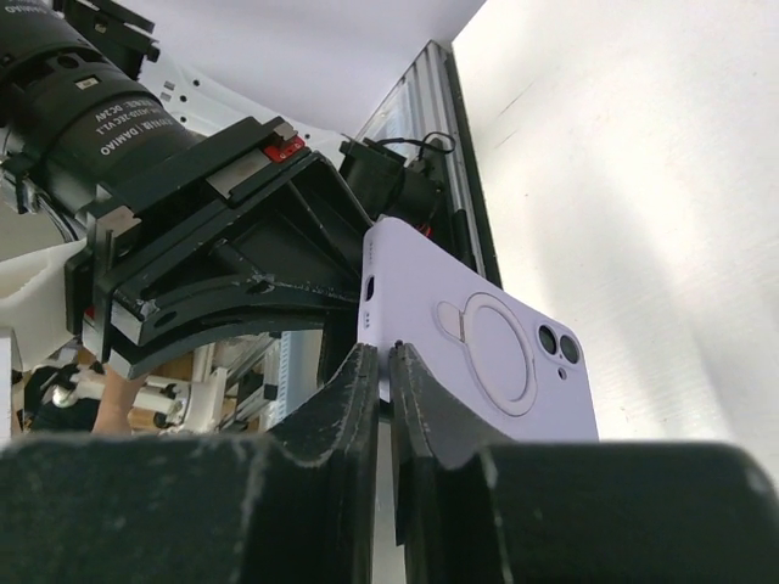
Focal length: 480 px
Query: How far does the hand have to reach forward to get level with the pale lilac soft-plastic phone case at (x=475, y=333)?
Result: I'd say 3.6cm.
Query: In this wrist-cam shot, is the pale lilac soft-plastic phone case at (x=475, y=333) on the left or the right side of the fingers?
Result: The answer is right.
